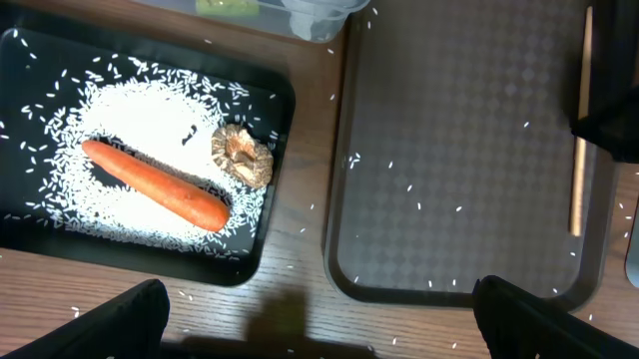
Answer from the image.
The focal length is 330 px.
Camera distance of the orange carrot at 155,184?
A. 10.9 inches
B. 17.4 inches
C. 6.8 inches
A. 10.9 inches
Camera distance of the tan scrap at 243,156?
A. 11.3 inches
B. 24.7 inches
A. 11.3 inches
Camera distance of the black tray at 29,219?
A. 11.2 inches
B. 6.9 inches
A. 11.2 inches
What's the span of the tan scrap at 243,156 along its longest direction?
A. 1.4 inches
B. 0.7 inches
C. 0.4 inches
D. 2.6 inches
D. 2.6 inches
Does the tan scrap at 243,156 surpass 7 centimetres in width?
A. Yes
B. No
B. No
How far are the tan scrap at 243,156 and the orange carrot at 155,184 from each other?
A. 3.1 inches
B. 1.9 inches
A. 3.1 inches
